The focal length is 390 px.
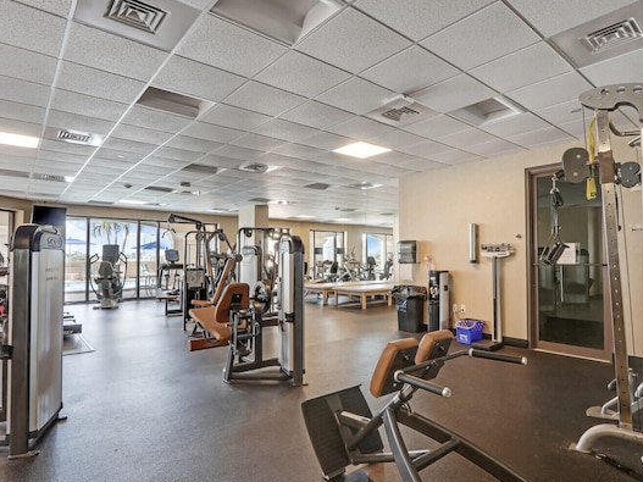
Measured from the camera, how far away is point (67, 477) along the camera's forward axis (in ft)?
7.79

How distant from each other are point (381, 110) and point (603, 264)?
3443mm

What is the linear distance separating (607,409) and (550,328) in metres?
2.47

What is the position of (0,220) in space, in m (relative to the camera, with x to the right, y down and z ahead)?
(-8.13, -0.52, 10.59)

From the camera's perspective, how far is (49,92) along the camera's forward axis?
12.7 ft

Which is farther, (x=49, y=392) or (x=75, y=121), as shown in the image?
(x=75, y=121)

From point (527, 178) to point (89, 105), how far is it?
5.47m

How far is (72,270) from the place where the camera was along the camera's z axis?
11.9 m

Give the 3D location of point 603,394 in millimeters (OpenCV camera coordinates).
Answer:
(2670, 1457, 3523)

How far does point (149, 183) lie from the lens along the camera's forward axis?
8.30 metres

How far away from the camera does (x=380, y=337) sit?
6.29 m

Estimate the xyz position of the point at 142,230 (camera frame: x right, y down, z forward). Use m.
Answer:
(-5.54, -0.33, 12.64)

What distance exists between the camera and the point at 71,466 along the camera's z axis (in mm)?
2499

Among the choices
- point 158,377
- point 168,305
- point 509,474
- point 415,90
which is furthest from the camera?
point 168,305

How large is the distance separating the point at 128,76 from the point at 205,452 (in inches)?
121

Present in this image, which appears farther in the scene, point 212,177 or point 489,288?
point 212,177

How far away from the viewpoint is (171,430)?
9.80ft

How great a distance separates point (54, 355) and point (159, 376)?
1411 mm

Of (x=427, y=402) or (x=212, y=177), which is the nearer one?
(x=427, y=402)

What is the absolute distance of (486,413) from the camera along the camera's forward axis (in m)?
3.15

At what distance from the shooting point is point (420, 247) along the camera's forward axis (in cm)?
691

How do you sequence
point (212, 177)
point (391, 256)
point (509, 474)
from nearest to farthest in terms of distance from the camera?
point (509, 474), point (212, 177), point (391, 256)

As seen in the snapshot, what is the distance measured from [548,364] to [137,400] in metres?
4.51
